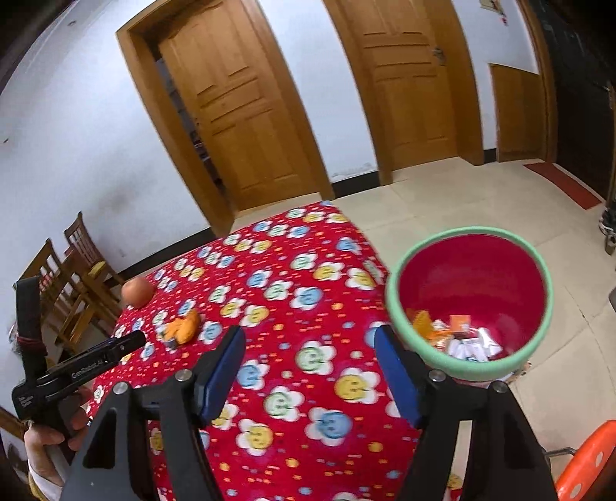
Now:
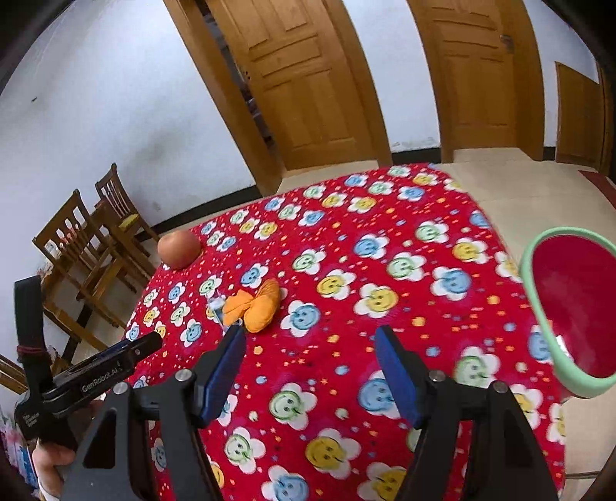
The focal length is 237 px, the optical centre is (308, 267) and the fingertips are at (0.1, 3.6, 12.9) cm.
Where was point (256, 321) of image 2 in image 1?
[182, 336]
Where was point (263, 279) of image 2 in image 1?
[191, 309]
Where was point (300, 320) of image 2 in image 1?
[210, 333]
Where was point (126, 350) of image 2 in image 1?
[112, 345]
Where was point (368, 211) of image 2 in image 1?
[264, 252]
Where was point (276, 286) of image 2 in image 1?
[196, 312]
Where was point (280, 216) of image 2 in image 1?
[206, 261]
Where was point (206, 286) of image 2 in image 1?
[157, 318]
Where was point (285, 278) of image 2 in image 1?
[203, 307]
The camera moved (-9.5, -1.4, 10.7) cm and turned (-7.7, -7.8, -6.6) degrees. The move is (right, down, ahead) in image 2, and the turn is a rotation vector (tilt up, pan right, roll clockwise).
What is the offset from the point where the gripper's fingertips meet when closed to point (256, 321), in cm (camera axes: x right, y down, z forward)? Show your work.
Same point in image 1: (182, 336)
Lens distortion: too large to triangulate
Depth by eye ≈ 21.3 cm
Right of the camera ≈ -4.8 cm
Down from the camera ≈ 5.0 cm
Offset = (right, down, depth) - fingertips = (-4.8, 5.0, 21.3) - (0.1, 3.6, 12.9) = (-4.9, 1.4, 8.4) cm
Would the fingertips close on that exact spot? no
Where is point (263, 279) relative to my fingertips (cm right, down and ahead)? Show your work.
Same point in image 1: (191, 309)
Lens distortion: too large to triangulate
Depth by eye ≈ 27.8 cm
Right of the camera ≈ -5.4 cm
Down from the camera ≈ 1.3 cm
Offset = (right, down, depth) - fingertips = (-5.4, 1.3, 27.8) - (0.1, 3.6, 12.9) = (-5.5, -2.3, 14.9) cm
Would the fingertips close on that exact spot? no
